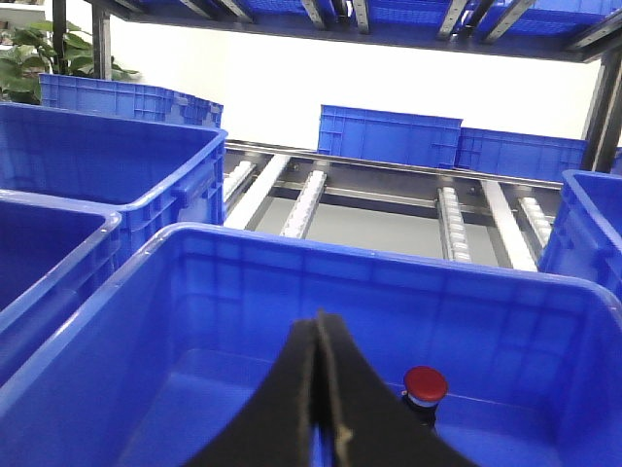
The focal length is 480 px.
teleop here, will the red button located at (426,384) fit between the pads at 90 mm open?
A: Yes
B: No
A
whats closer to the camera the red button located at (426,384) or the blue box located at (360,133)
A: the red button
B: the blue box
A
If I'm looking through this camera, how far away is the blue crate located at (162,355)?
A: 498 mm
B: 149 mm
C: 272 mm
A
